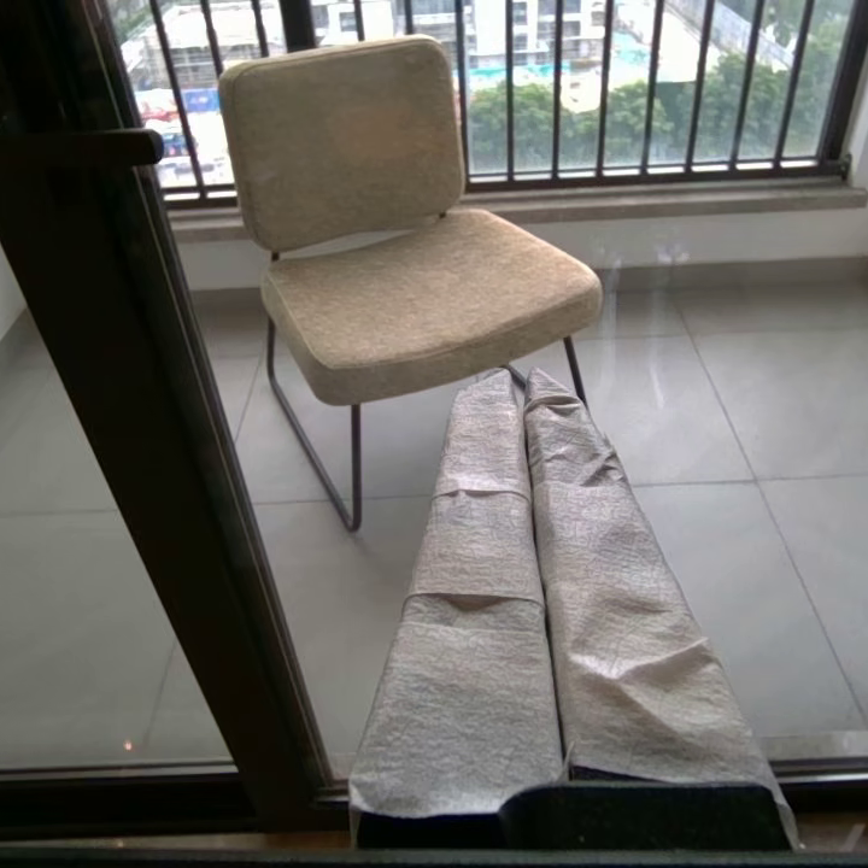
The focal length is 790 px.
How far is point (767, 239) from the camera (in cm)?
222.5
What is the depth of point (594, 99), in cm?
207.4
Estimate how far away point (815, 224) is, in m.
2.194
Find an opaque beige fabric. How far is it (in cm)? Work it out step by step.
Pixel: (340, 112)
Endpoints: (232, 162), (456, 121)
Apparent size = √((456 - 232)² + (162 - 121)²) = 228 px
Real size ≈ 51.4 cm
Depth = focal length × real size / apparent size = 790 × 51.4 / 228 = 178.1 cm
